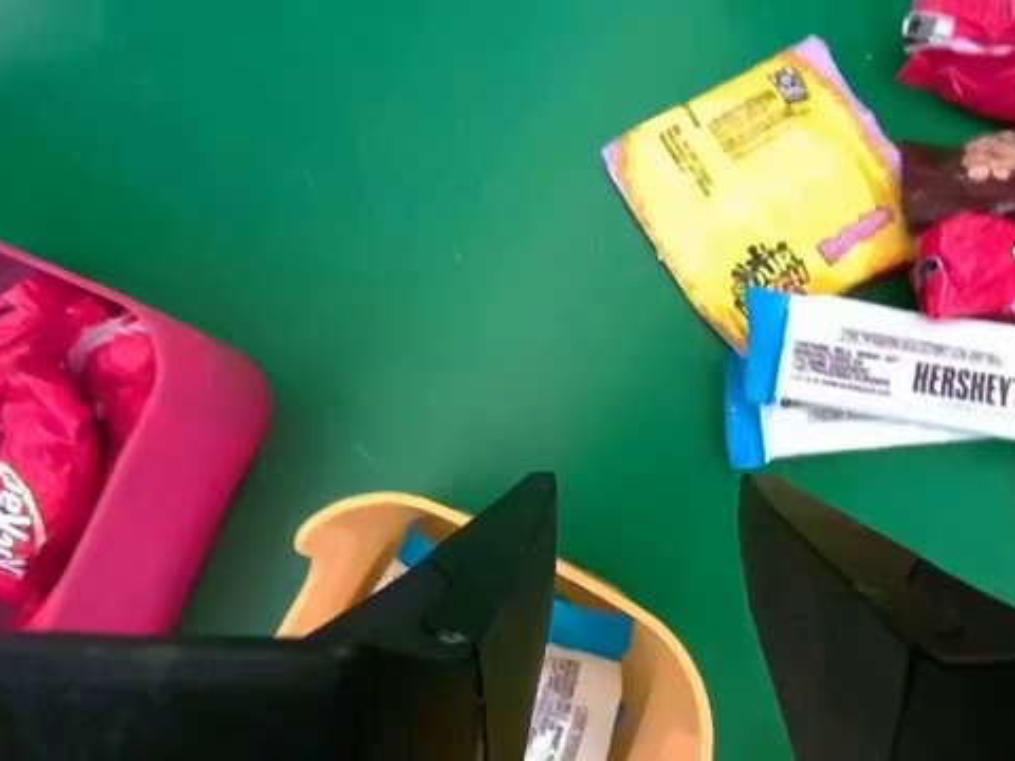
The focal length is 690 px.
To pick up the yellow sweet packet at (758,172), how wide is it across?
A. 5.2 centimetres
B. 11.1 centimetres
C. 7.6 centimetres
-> C
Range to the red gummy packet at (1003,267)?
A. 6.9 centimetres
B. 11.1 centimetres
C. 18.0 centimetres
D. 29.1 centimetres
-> C
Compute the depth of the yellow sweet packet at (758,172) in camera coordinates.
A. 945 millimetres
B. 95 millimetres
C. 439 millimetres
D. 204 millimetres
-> D
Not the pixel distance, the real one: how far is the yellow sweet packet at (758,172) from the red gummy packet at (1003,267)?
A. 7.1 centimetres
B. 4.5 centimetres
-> A
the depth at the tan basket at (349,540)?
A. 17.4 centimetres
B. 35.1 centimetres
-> A
